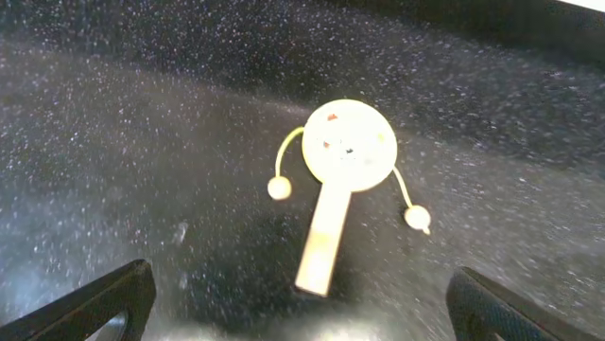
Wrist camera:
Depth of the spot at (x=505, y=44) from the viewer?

Roughly 19.7cm.

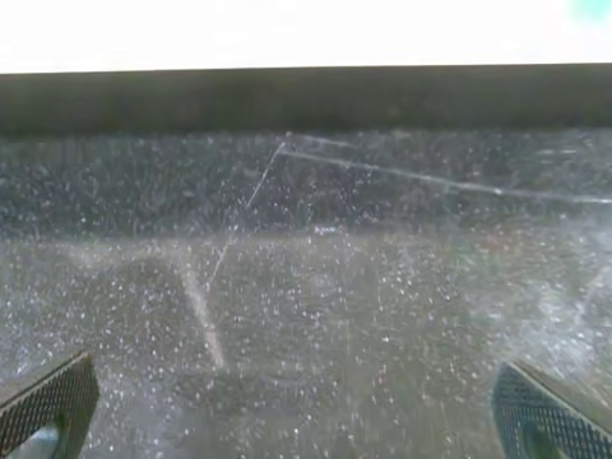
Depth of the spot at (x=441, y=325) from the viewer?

Roughly 21.3cm.

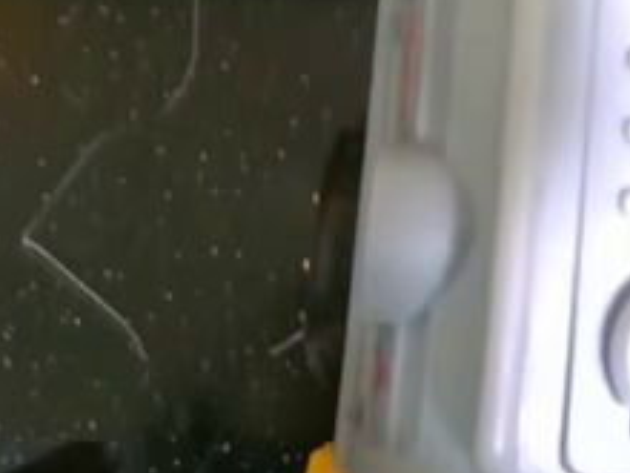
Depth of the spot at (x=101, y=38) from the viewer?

Roughly 14.2cm.

